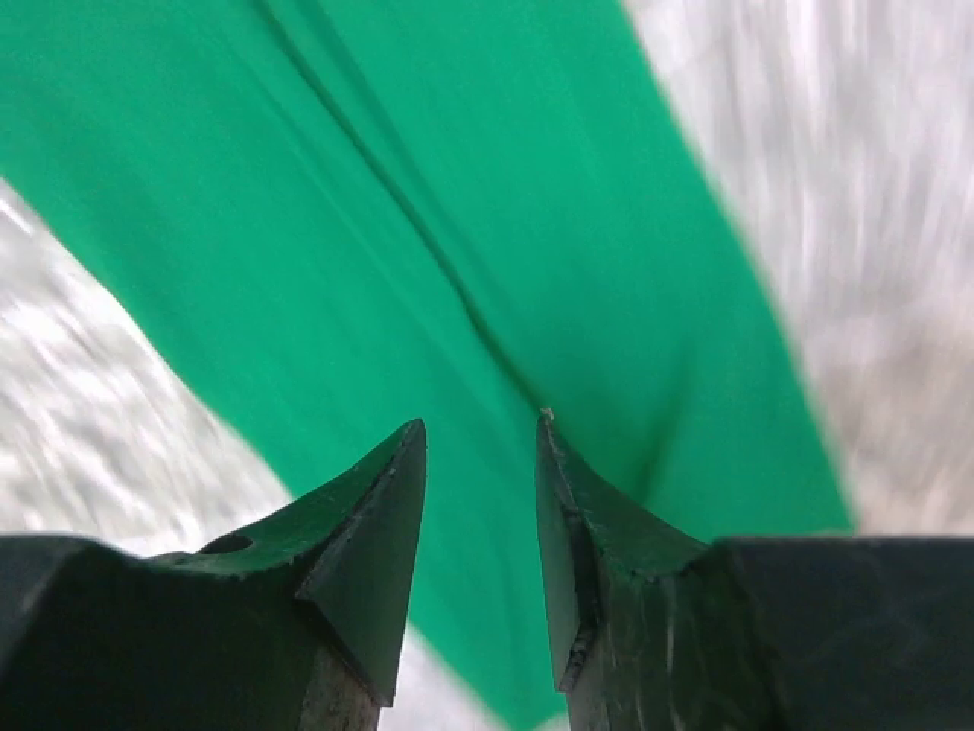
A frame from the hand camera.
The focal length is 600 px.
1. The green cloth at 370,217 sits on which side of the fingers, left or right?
Left, no doubt.
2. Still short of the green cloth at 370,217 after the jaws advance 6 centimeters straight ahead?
Yep.
